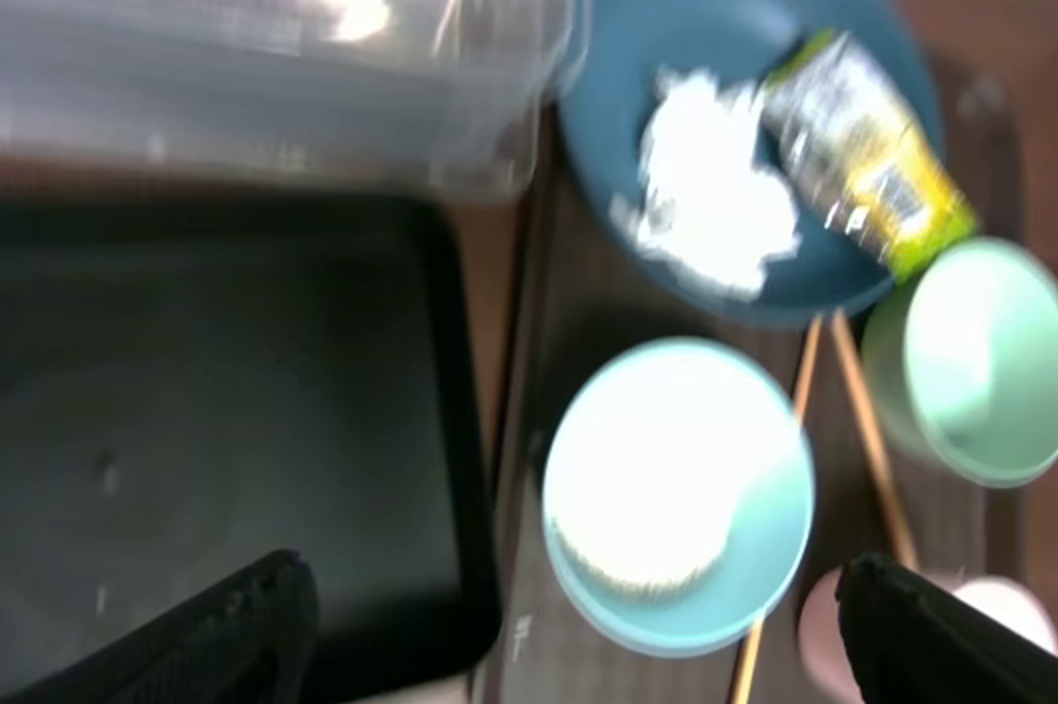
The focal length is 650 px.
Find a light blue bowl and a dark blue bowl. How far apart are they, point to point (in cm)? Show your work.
Light blue bowl: pixel (681, 627), depth ≈ 27.0 cm
Dark blue bowl: pixel (735, 37), depth ≈ 33.7 cm
Offset in the image plane ≈ 28.2 cm
Depth offset = 33.7 - 27.0 = 6.7 cm
Distance = √(offset in the image plane² + depth offset²) = √(28.2² + 6.7²) = 29.0 cm
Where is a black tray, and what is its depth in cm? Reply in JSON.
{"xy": [205, 411], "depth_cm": 25.1}
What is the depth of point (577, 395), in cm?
30.1
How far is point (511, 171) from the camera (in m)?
0.303
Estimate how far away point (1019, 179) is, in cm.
40.9
